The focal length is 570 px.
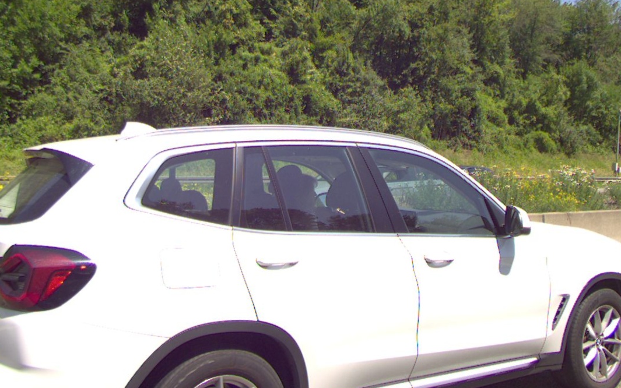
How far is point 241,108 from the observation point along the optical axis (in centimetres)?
3791

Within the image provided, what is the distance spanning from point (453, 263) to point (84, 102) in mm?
30197

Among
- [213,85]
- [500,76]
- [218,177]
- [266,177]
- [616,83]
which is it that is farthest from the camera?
[616,83]

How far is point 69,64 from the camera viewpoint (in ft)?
107

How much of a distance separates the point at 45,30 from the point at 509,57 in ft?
173

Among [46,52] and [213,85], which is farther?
[213,85]

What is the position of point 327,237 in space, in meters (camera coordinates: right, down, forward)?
(0.08, 0.21, 2.88)

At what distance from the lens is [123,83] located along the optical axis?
30.6 m

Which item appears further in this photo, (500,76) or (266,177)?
(500,76)

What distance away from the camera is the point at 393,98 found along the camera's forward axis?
141ft

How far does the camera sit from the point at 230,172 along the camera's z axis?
12.1ft

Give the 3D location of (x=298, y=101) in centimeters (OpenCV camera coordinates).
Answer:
(-89, -638, 4111)

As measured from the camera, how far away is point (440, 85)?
1925 inches

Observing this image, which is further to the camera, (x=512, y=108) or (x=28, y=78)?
(x=512, y=108)

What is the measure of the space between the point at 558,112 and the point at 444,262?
193 feet

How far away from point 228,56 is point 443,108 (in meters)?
18.3

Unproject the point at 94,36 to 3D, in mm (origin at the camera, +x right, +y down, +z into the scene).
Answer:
(-14542, -10189, 37341)

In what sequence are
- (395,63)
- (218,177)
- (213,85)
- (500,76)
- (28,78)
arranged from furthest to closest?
(500,76) → (395,63) → (213,85) → (28,78) → (218,177)

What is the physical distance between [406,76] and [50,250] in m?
48.0

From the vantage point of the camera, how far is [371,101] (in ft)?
137

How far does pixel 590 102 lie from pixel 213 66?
1743 inches

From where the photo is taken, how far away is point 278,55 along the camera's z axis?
4329 cm

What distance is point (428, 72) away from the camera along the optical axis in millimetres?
49721
